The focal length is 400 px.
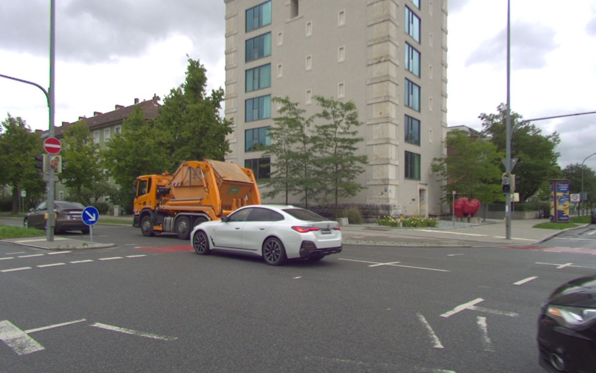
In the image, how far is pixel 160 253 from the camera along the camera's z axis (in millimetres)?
11849

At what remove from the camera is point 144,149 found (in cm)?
3000

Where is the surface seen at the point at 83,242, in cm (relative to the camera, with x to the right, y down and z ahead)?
(-809, 203, 1474)

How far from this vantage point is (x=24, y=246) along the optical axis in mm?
13063

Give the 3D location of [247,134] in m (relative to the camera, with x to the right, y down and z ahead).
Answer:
(-4.89, -4.82, 38.32)

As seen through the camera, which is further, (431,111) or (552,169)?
(552,169)

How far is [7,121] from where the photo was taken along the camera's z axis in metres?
48.3

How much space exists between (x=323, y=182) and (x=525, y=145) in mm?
34830

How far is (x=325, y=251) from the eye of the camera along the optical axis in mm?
8584

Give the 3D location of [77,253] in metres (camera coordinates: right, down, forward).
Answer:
(-6.80, 2.01, 12.06)

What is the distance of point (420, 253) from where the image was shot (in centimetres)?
1316

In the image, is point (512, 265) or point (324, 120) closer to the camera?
point (512, 265)

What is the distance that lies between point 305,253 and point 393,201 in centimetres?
2151

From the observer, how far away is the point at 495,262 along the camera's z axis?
448 inches

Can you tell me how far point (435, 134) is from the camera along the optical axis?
121 ft

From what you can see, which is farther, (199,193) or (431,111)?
(431,111)

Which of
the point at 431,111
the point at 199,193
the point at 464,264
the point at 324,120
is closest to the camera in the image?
the point at 464,264

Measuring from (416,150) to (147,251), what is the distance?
1028 inches

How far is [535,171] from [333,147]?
2916 cm

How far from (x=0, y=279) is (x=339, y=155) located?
24151 millimetres

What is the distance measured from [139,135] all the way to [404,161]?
2061cm

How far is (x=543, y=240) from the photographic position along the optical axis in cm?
2050

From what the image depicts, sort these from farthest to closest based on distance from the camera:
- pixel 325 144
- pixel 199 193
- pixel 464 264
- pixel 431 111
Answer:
pixel 431 111
pixel 325 144
pixel 199 193
pixel 464 264
